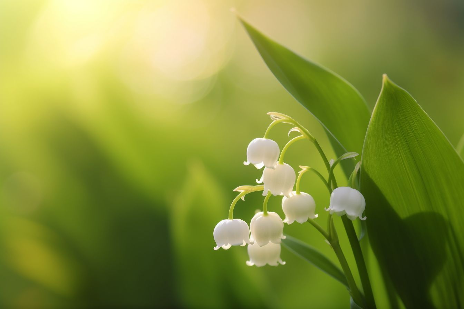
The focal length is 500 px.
Tell me the width of the flower cluster in the real world.
A. 4.1 inches
B. 2.2 inches
C. 1.2 inches
C. 1.2 inches
